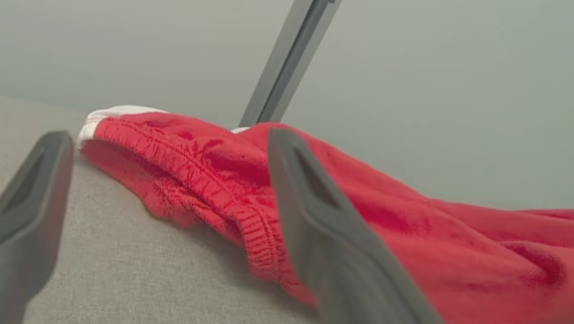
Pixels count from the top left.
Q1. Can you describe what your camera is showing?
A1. A red garment with white trim lies crumpled on a grey fabric-like surface between two dark gripper fingers, with a pale wall and a grey bar behind it.

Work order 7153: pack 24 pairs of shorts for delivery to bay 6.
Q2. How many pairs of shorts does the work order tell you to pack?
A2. The work order says to pack 24 pairs of shorts.

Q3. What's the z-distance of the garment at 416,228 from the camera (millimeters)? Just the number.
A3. 309

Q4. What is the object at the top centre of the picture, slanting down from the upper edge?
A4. A grey bar or post

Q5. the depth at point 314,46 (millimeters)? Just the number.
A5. 746

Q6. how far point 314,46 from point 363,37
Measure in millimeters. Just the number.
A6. 77

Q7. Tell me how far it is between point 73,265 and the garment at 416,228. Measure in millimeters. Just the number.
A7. 189

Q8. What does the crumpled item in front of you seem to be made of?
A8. It seems to be made of soft woven fabric.

